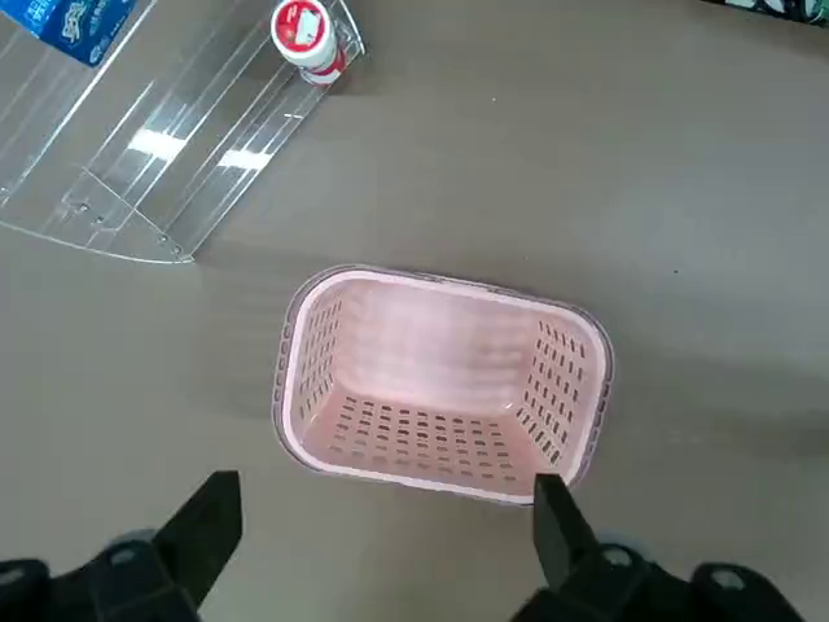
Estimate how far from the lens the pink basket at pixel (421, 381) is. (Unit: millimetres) 627 millimetres or so.
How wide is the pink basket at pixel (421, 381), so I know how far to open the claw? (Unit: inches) Something like 7.8 inches.
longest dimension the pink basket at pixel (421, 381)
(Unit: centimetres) I make the pink basket at pixel (421, 381) about 29.6 centimetres.
